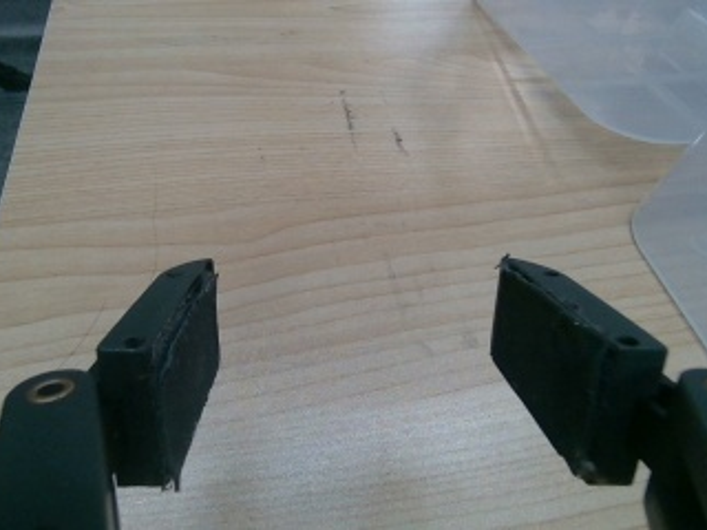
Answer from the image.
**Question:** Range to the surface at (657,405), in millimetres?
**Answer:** 74

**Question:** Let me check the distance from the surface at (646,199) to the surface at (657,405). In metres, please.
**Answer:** 0.160

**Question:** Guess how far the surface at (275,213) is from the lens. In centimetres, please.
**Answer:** 19.3

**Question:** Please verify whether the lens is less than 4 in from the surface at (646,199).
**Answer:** no

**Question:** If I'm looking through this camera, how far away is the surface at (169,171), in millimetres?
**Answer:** 199

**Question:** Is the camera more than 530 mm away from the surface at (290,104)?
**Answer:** no

